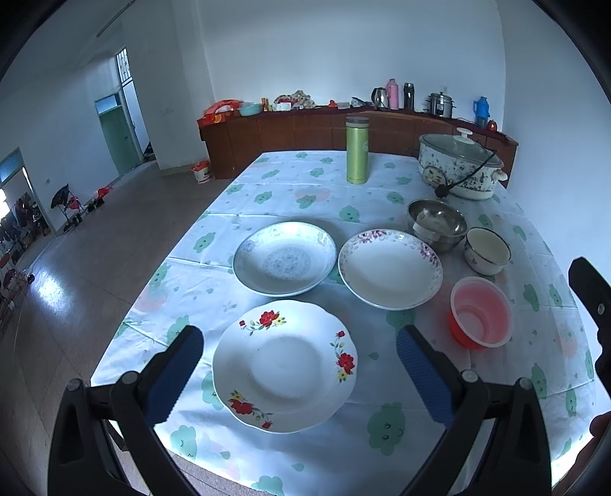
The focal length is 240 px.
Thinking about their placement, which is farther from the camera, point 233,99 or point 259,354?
point 233,99

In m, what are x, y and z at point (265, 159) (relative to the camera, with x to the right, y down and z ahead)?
(-0.130, -0.392, 0.836)

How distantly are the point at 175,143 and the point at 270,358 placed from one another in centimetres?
388.2

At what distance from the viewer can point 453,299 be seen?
0.849 feet

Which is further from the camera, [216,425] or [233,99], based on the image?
[233,99]

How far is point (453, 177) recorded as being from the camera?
0.50 meters

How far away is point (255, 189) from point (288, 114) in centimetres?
192.9

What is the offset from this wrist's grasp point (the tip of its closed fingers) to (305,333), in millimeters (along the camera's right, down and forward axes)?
(9, 64, 176)

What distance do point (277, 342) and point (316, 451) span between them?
0.518ft

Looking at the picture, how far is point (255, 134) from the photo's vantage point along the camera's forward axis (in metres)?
2.29

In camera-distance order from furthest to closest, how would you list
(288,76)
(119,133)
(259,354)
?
(119,133) > (288,76) > (259,354)

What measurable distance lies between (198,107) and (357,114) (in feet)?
7.12

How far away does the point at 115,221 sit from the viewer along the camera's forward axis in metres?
2.52

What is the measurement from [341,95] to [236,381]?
8.930 ft

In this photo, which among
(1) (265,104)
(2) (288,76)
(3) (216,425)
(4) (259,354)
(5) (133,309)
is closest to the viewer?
(3) (216,425)

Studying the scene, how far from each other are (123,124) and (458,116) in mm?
6902

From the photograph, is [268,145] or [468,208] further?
[268,145]

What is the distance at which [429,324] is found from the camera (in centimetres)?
29.2

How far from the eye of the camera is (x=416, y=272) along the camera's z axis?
365 millimetres

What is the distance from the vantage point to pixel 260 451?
0.20m

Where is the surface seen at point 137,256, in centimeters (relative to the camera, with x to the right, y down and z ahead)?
(-155.0, -4.5, 185.5)

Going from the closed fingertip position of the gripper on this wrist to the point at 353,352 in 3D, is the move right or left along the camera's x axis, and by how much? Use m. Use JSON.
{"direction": "right", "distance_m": 0.064}

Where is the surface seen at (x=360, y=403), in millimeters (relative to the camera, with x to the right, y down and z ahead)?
(72, 168, 232)

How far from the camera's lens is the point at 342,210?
1.698 feet

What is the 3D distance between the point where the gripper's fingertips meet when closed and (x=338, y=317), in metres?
0.21

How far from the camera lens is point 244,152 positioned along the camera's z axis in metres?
2.48

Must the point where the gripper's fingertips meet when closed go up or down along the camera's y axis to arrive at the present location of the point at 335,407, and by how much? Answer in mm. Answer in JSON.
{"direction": "down", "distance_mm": 123}
